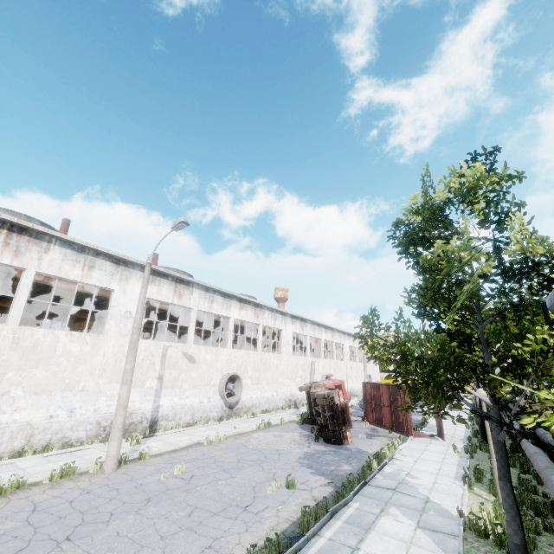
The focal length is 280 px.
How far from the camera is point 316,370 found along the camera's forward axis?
1380 inches

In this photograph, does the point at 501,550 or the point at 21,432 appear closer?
the point at 501,550

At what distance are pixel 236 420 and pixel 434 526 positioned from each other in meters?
16.5

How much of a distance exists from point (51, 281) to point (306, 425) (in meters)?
19.3

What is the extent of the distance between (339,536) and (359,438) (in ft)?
37.4

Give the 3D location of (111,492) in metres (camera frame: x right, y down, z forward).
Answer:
(-5.31, 6.92, 8.88)

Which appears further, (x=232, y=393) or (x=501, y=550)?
(x=232, y=393)

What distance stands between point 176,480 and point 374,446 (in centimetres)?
1084

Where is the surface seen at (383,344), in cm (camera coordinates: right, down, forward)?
(248, 156, 642)

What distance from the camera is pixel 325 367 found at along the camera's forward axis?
123 feet

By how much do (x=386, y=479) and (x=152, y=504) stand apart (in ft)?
27.2

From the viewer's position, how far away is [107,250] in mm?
15734

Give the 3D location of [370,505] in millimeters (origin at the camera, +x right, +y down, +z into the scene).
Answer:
(2927, 7109, 8633)

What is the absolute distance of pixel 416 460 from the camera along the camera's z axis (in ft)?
43.1

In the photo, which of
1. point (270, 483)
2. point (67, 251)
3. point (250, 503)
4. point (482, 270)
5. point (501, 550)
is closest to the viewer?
point (482, 270)

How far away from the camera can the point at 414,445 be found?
16.0m

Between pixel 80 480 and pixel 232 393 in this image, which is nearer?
pixel 80 480

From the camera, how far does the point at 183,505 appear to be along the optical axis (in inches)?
323

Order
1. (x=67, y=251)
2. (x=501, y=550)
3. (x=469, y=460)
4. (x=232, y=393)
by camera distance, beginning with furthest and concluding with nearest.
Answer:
(x=232, y=393)
(x=67, y=251)
(x=469, y=460)
(x=501, y=550)

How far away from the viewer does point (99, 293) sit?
59.5ft

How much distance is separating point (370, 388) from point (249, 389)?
10.2 meters

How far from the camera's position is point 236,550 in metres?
6.30

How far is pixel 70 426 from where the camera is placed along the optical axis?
13445 millimetres
